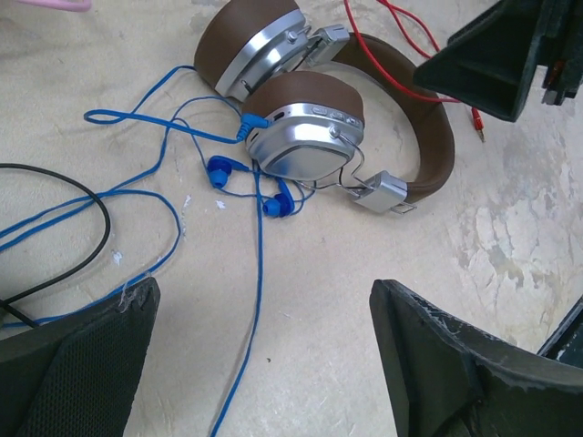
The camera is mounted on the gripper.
**What about the brown headphones, within 10 cm of the jaw tips? Reply YES or NO.**
NO

